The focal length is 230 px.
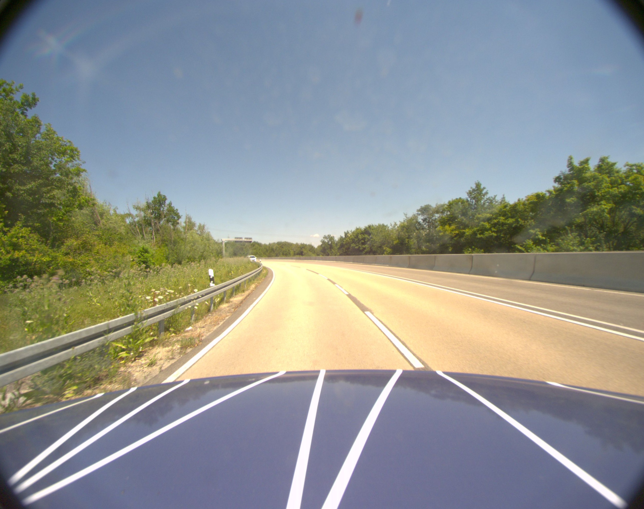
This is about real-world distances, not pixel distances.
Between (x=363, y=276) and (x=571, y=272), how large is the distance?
9.60 meters

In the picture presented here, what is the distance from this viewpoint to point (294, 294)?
10171 millimetres

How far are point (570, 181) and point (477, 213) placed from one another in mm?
7148

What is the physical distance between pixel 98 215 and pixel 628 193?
39.2m

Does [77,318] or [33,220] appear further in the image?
[33,220]

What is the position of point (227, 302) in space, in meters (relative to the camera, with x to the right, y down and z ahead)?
(-3.61, 1.71, 8.51)

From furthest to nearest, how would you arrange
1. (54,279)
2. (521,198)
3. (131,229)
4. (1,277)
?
1. (131,229)
2. (521,198)
3. (54,279)
4. (1,277)

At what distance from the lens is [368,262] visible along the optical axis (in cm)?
2888

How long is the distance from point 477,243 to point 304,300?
20.5 meters

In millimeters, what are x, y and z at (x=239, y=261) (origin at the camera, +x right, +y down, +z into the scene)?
(-8129, 420, 21889)

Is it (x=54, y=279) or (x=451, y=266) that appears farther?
(x=451, y=266)

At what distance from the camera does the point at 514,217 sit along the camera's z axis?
20026 millimetres

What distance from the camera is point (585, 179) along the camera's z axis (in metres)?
15.1

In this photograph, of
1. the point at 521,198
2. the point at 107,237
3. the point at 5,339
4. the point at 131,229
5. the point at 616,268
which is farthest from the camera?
the point at 131,229

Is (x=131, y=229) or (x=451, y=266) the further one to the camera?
(x=131, y=229)

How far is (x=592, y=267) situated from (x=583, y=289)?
793mm

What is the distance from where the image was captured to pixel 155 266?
20.5m

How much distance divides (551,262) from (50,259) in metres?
20.7

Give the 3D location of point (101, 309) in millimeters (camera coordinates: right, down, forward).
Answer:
(-5458, 1280, 5568)

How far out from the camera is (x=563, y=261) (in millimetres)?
8637

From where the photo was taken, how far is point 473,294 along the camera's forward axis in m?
8.04

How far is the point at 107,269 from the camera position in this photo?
13.9 metres

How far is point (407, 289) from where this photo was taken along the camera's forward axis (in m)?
9.67
